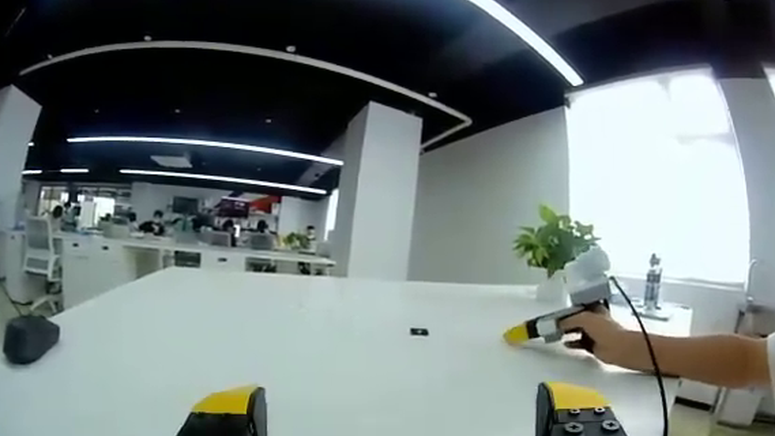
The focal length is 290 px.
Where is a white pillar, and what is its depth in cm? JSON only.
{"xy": [382, 147], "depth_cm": 300.9}
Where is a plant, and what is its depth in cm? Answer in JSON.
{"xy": [550, 245], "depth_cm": 96.6}
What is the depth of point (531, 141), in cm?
255.2
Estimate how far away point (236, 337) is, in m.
0.336
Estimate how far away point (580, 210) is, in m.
2.181
